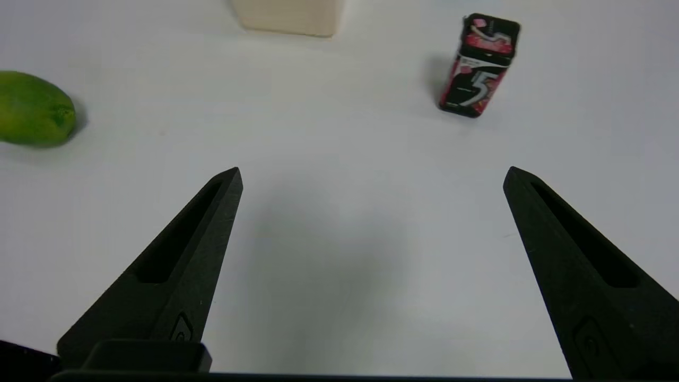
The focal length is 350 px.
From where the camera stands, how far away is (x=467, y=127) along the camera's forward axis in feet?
1.08

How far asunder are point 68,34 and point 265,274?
35.8 cm

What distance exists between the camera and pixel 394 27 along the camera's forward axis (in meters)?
0.38

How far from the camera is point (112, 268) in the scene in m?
0.28

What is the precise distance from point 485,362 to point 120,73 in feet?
1.43

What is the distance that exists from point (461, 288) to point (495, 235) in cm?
5.4

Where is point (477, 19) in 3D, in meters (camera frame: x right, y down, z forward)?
(0.107, -0.138, 0.272)

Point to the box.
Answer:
[289, 16]

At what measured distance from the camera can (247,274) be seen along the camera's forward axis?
0.28 m

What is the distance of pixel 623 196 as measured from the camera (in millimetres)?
299

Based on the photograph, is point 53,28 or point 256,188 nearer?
point 256,188

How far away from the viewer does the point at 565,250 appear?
83 mm

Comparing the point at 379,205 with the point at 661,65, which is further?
the point at 661,65

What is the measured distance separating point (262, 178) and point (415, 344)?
7.34 inches

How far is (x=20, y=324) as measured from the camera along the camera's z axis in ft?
0.87

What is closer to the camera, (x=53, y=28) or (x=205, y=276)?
(x=205, y=276)

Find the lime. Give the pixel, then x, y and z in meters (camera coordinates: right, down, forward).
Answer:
[33, 108], at (-0.252, -0.069, 0.279)

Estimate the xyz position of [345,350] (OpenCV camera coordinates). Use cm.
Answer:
(0.2, 11.7, 25.5)

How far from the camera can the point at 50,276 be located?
27.8 centimetres
